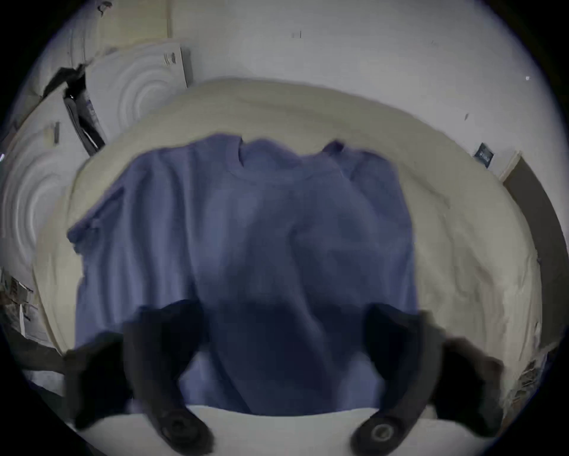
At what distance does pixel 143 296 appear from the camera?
12.1 cm

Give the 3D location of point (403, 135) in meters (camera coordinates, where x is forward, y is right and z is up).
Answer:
(0.293, 0.282, 0.221)

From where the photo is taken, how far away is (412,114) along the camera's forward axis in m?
0.55

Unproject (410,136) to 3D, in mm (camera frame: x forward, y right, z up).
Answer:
(304, 317, 234)

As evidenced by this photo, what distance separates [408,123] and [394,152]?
363 mm

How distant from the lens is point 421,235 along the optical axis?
5.58 inches

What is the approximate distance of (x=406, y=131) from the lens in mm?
318

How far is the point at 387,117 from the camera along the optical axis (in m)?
0.36

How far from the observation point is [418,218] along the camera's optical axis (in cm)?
15.3

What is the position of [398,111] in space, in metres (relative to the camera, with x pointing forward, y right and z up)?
(0.479, 0.471, 0.485)

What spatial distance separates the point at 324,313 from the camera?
0.12 meters

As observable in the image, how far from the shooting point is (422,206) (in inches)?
6.40

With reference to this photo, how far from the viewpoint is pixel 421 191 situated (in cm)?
17.8
